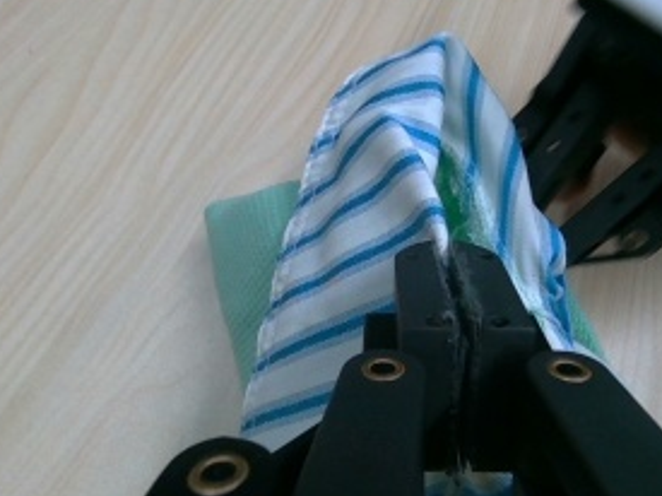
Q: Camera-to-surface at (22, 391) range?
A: I'd say 0.194 metres.
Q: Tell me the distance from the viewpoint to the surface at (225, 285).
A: Roughly 0.212 metres.
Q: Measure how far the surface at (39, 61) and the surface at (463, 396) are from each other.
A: Approximately 0.275 metres.
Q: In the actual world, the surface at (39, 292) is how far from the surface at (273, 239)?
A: Estimated: 0.089 metres.
